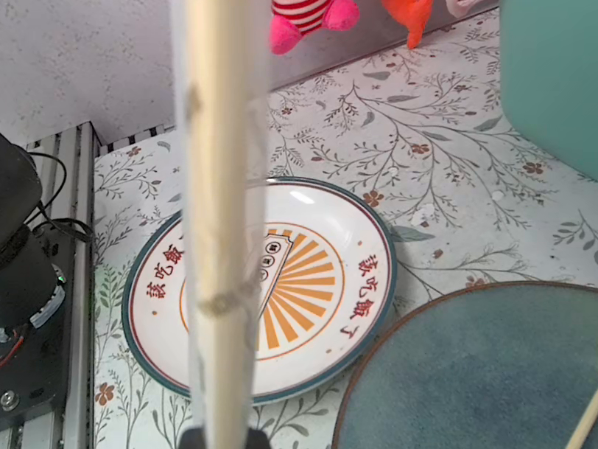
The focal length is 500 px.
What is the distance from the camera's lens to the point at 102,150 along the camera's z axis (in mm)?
616

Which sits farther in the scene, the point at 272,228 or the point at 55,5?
the point at 55,5

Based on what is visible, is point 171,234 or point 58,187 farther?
point 58,187

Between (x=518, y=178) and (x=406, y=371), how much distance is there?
20.5cm

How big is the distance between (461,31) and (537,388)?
45.7 centimetres

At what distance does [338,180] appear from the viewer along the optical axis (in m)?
0.46

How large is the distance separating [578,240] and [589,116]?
3.21 inches

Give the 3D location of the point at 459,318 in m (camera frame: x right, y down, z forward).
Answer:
(0.090, 0.049, 0.310)

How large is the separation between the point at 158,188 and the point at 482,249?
30.5cm

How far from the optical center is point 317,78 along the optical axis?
1.993ft

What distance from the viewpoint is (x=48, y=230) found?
0.45 m

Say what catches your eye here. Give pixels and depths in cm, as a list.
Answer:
- blue plate [518, 397]: 28.8 cm
- disposable chopsticks [216, 175]: 5.8 cm

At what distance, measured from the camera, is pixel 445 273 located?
36.6cm

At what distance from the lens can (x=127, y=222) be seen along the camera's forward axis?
0.47 metres

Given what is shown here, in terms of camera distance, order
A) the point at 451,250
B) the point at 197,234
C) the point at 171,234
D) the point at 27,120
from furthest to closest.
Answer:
1. the point at 27,120
2. the point at 171,234
3. the point at 451,250
4. the point at 197,234

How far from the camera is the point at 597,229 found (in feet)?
1.23

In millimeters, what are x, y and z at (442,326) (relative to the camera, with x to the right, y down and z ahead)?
(80, 53, 307)

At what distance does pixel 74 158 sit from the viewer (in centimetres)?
57.2
